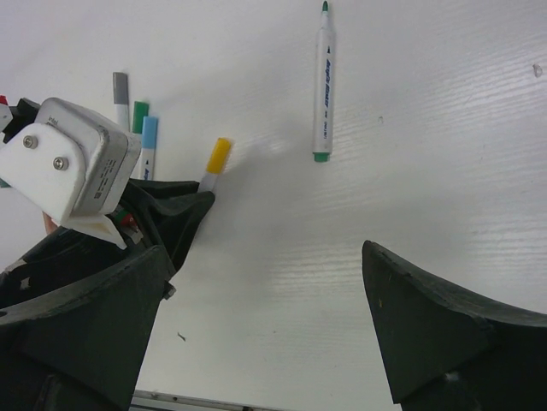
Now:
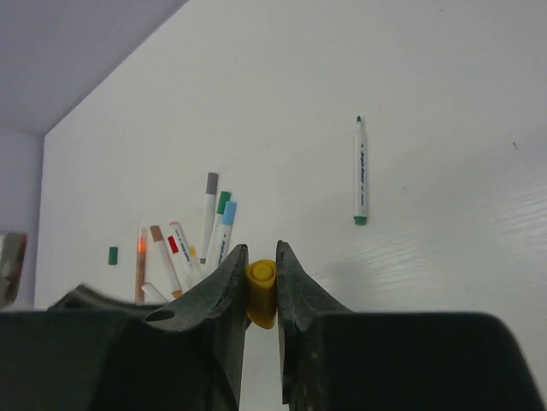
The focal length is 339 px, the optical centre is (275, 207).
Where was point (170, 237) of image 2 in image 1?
hidden
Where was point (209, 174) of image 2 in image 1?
[115, 74]
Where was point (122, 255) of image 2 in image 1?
hidden
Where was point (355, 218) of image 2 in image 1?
[315, 154]
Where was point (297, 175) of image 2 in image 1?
[237, 86]
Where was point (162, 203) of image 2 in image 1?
hidden
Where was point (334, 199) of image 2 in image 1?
[288, 124]
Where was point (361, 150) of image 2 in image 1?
[327, 57]
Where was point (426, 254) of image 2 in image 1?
[399, 205]
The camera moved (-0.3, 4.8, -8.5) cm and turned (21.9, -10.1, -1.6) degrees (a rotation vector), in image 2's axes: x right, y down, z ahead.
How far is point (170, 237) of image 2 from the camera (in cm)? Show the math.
Match in image 1: hidden, so can't triangulate
Depth by eye ≈ 48.6 cm
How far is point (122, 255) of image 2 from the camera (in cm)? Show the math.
Match in image 1: hidden, so can't triangulate
Depth by eye ≈ 56.2 cm
